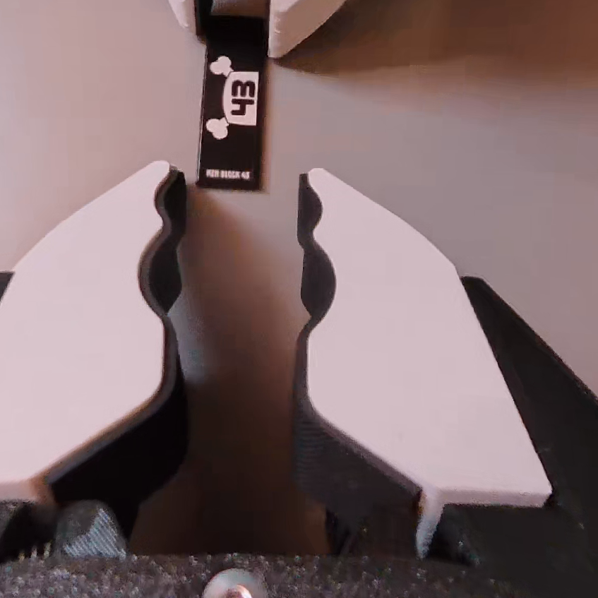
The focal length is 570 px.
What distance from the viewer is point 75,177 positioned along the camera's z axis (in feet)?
0.454

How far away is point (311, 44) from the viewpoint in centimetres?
15.0

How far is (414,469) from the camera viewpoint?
0.229ft

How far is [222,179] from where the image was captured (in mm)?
143

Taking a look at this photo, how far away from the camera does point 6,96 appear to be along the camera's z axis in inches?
5.42

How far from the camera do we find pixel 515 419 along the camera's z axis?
0.077 metres

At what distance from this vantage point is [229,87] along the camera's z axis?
145 millimetres

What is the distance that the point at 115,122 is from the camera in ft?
0.463
